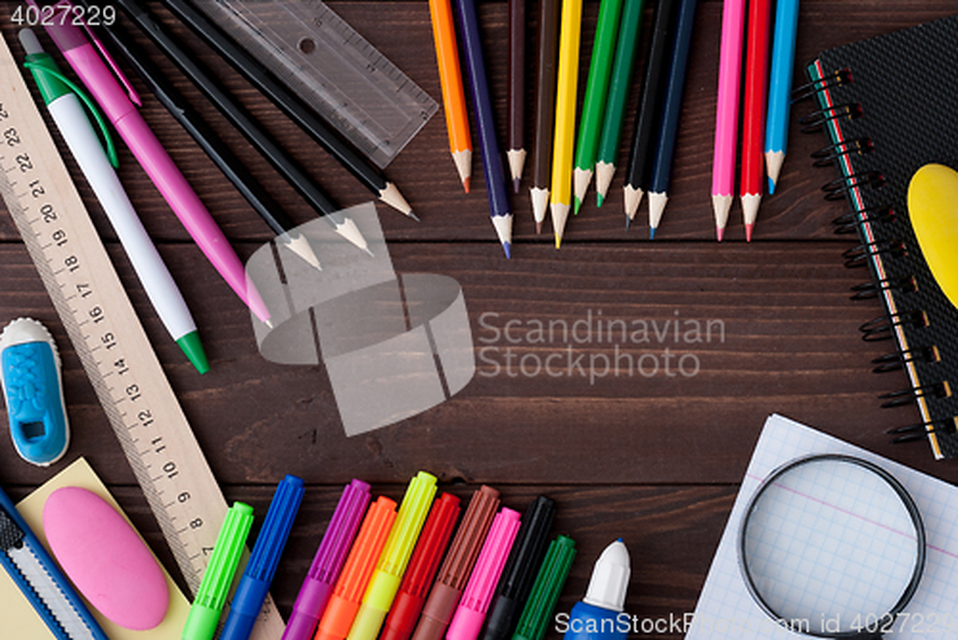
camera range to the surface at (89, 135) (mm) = 334
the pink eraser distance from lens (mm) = 328
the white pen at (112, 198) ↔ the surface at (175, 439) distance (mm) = 91
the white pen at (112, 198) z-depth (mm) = 335
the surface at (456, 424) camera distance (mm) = 335
